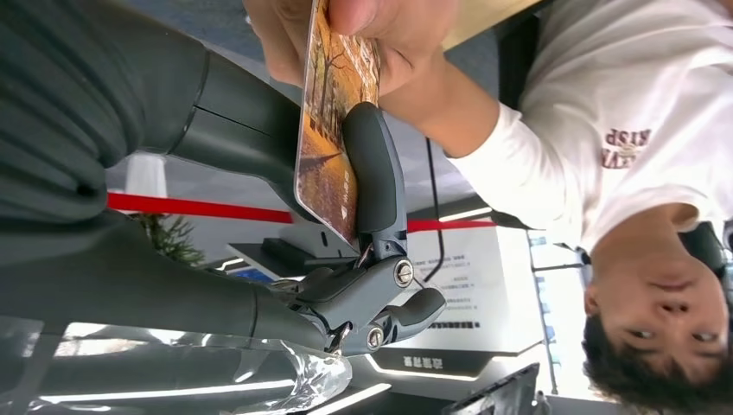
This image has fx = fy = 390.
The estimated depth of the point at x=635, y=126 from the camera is 61.8cm.
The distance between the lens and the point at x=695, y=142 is 61.3cm.
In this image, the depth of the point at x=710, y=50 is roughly 60.8cm.
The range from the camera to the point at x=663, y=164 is 61.8cm.
